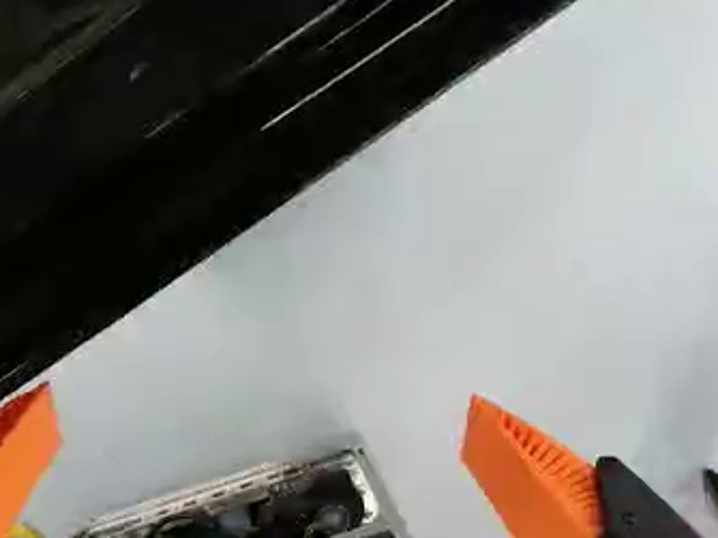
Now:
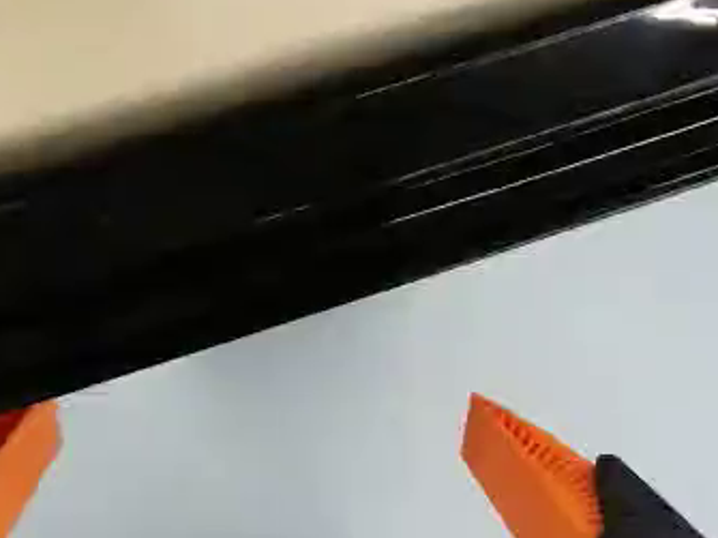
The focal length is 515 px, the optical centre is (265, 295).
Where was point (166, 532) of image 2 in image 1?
[163, 393]
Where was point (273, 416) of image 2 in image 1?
[261, 278]
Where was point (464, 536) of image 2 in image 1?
[450, 385]
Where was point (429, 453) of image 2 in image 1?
[417, 308]
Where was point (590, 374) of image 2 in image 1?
[581, 223]
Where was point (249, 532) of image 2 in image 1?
[244, 389]
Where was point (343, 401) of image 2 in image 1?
[331, 261]
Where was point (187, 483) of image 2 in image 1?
[180, 345]
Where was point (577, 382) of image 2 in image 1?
[567, 232]
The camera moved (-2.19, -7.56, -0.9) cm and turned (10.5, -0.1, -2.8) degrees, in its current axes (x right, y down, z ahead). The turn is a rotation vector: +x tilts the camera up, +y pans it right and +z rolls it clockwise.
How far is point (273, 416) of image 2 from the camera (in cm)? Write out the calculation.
Same point in image 1: (261, 278)
Lens distortion: small
Without the rotation = (261, 278) rotated by (-10.5, 0.1, 2.8) degrees = (260, 373)
Shift in y = 373 − 416 = -43 px
Pixels from centre = 373 − 295 = 78 px
Depth = (focal length × move down − pixels from centre × move ahead) ÷ shift = (515 × (-7.56) − 78 × (-0.9)) ÷ (-43) = (-3893.4 − (-70.2)) ÷ (-43) = -3823.2 ÷ (-43) = 88.9 cm
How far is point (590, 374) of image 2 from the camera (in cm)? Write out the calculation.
Same point in image 1: (581, 223)
Lens distortion: small
Without the rotation = (581, 223) rotated by (-10.5, 0.1, 2.8) degrees = (581, 333)
Shift in y = 333 − 374 = -41 px
Pixels from centre = 333 − 295 = 38 px
Depth = (focal length × move down − pixels from centre × move ahead) ÷ shift = (515 × (-7.56) − 38 × (-0.9)) ÷ (-41) = (-3893.4 − (-34.2)) ÷ (-41) = -3859.2 ÷ (-41) = 94.1 cm
